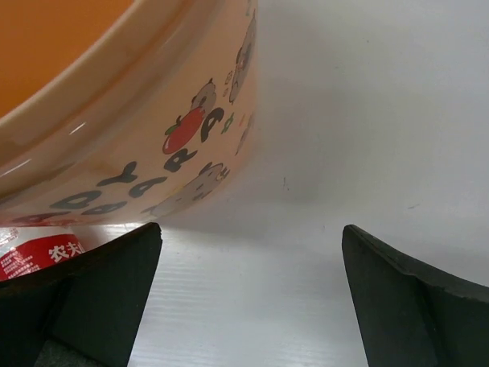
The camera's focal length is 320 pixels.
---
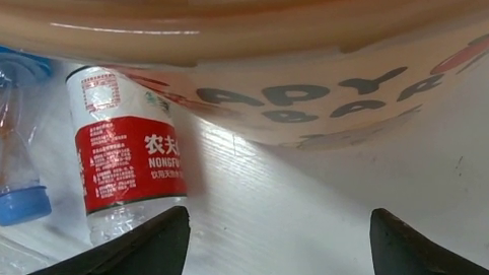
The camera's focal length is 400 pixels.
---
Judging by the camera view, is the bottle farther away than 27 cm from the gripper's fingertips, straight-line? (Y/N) N
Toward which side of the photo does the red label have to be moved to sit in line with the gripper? right
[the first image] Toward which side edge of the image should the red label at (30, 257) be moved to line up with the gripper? right
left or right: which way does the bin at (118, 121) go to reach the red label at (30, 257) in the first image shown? left
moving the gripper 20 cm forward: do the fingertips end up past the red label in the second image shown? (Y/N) Y
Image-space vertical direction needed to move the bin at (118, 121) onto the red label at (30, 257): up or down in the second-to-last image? down
